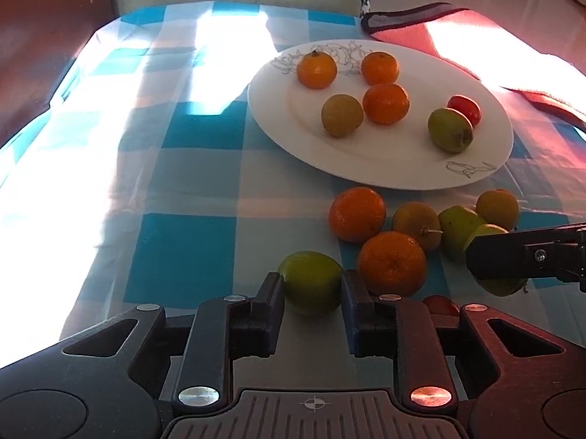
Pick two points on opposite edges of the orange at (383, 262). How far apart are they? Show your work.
True size ~ 3.4 cm
Edge pixels: (356, 261), (427, 264)
Size in pixels = sqrt((427 - 356)**2 + (264 - 261)**2) = 71 px
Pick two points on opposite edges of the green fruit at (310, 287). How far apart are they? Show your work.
True size ~ 2.7 cm
Edge pixels: (310, 251), (310, 316)
Size in pixels = 316 - 251 = 65 px
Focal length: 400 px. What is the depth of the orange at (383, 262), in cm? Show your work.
Distance from the camera = focal length * true size / size in pixels = 400 * 3.4 / 71 = 19.2 cm
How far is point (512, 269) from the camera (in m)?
0.139
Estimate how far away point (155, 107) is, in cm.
28.7
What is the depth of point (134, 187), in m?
0.227
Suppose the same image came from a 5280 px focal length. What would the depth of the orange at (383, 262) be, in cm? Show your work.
Distance from the camera = focal length * true size / size in pixels = 5280 * 3.4 / 71 = 252.8 cm
